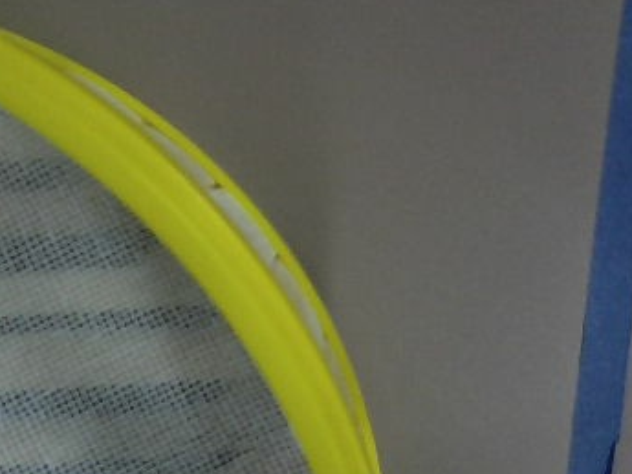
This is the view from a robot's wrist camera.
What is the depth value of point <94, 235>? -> 6.1 in
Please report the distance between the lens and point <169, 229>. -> 4.8 in
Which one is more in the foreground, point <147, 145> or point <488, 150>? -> point <147, 145>
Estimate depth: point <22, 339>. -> 6.2 in
